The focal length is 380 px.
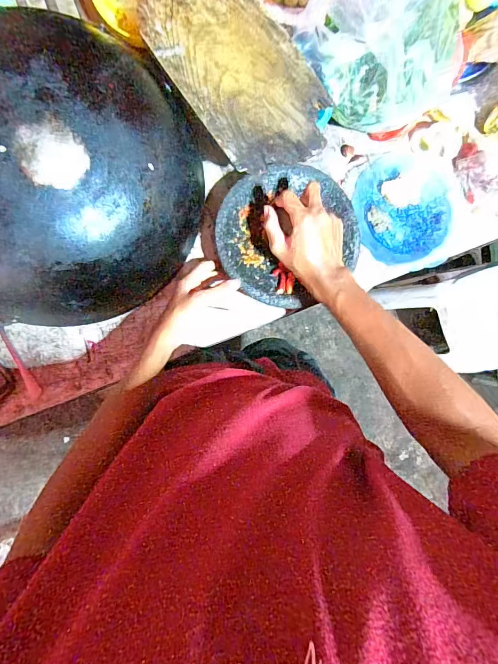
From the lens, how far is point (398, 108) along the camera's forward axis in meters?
0.521

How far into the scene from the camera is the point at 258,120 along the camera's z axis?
493 mm

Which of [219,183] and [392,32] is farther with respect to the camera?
[219,183]

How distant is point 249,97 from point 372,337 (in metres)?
0.355

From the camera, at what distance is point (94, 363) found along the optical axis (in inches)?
21.46

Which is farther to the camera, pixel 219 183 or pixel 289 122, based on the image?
pixel 219 183

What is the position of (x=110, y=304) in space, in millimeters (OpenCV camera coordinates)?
(-186, -37, 495)

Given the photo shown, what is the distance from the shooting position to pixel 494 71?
598mm

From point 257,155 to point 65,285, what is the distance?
0.297 m

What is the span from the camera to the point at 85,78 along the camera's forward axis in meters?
0.391

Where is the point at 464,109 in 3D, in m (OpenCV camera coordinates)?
(0.360, -0.374, 0.630)

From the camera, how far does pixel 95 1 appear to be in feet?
1.732

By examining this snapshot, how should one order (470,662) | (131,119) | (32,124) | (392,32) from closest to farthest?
1. (470,662)
2. (32,124)
3. (131,119)
4. (392,32)

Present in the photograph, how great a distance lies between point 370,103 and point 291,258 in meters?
0.254

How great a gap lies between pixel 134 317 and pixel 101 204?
18.8cm

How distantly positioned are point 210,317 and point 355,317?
0.219 metres

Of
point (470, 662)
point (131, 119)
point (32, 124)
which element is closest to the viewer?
point (470, 662)

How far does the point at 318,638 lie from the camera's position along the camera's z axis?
157 millimetres

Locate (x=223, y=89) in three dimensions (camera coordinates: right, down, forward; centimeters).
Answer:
(-3.5, -32.3, 48.7)

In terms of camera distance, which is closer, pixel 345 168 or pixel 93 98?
pixel 93 98

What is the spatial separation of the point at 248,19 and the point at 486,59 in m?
0.388

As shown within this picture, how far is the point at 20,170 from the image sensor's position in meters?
0.374

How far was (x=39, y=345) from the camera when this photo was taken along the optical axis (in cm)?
53.5
